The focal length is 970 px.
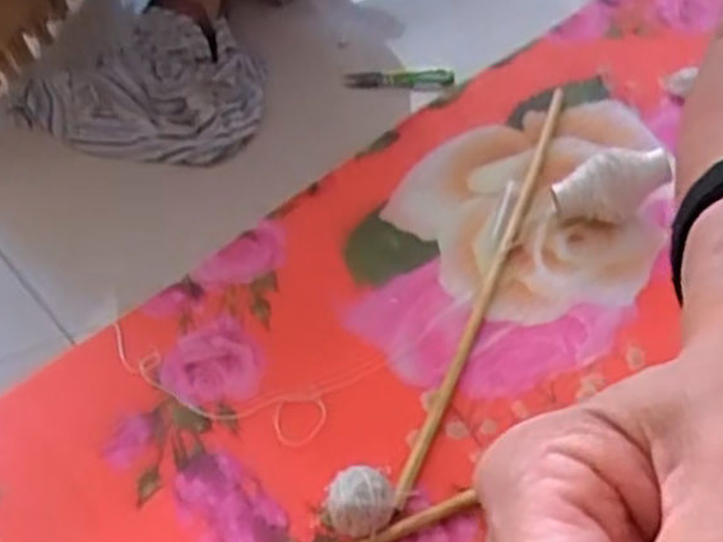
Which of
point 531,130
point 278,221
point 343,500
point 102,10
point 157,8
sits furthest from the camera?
point 102,10

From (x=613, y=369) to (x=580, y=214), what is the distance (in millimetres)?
166

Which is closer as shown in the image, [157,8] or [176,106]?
[176,106]

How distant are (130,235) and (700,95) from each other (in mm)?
745

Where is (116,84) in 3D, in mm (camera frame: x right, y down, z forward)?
(-256, -195, 1005)

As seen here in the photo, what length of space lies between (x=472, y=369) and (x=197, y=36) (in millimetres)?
519

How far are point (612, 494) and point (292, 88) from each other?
93.7cm

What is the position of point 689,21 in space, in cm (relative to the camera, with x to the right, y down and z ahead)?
(37.7, -28.8, 113.9)

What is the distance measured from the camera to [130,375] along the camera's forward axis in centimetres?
78.9

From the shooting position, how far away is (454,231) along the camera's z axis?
90.9 centimetres

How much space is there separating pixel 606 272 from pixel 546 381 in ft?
0.46

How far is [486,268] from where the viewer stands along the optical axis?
0.87 meters

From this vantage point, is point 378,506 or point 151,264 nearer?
point 378,506

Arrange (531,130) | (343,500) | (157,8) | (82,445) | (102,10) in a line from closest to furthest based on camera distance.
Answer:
1. (343,500)
2. (82,445)
3. (531,130)
4. (157,8)
5. (102,10)

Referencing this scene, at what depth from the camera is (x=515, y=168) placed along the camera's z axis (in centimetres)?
97.1

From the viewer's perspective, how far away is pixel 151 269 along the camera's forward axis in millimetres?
1069

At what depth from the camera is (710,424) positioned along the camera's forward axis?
19.5cm

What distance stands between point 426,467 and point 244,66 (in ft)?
1.82

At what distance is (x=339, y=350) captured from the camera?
81.1cm

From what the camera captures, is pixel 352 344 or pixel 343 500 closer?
pixel 343 500

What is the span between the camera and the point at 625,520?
0.623ft

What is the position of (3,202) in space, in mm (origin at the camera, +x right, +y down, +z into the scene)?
(-366, -70, 975)

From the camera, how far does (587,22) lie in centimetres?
118.9
